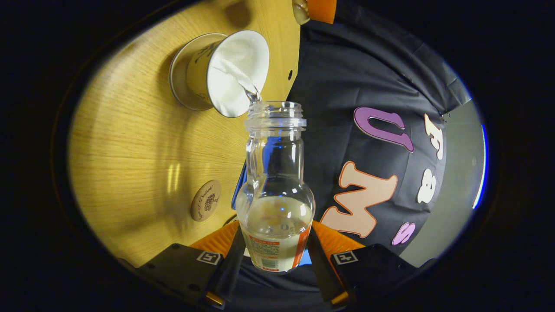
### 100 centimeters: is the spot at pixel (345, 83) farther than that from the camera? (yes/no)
no

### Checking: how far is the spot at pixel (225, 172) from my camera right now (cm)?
Approximately 29.9 centimeters.

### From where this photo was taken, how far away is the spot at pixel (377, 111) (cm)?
Maybe 51.0 centimeters.

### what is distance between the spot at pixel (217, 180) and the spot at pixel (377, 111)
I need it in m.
0.732 meters

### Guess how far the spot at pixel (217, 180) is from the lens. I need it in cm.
About 27.0 centimeters from the camera.

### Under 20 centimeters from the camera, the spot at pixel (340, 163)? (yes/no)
no

